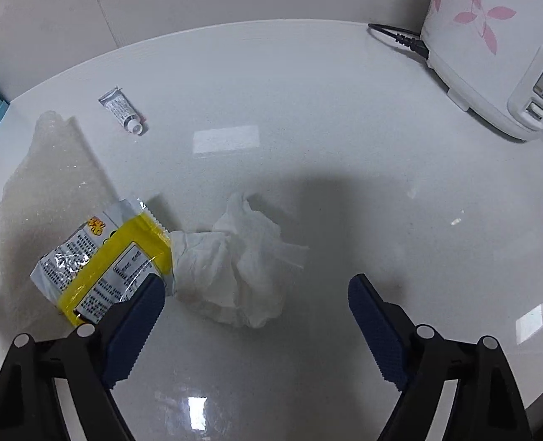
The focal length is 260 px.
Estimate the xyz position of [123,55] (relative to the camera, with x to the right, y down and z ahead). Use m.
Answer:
(-0.219, -0.246, 0.280)

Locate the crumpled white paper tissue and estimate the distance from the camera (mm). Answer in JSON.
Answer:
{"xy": [240, 263], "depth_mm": 150}

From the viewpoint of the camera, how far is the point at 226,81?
0.778 ft

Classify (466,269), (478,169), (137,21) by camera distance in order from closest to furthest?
(466,269), (478,169), (137,21)

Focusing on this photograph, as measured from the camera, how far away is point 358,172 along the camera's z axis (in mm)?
192

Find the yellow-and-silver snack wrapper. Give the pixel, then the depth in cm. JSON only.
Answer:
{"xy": [106, 263], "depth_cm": 13.2}

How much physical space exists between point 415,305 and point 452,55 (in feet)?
0.84

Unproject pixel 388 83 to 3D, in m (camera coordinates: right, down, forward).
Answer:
(0.133, -0.152, 0.238)

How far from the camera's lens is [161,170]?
0.20 meters

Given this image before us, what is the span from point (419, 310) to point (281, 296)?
98mm

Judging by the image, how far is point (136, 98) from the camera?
0.23m

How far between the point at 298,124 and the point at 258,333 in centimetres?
16.8

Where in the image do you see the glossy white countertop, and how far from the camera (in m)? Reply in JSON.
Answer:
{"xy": [294, 113], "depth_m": 0.216}

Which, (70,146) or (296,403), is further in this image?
(70,146)

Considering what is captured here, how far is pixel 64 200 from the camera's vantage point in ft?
0.61

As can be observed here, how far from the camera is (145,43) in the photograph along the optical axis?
288mm

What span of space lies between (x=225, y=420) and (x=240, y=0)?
17.79 inches

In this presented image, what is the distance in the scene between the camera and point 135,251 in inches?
5.60

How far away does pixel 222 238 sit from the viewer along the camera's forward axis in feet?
0.49

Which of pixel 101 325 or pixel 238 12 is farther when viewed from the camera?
pixel 238 12
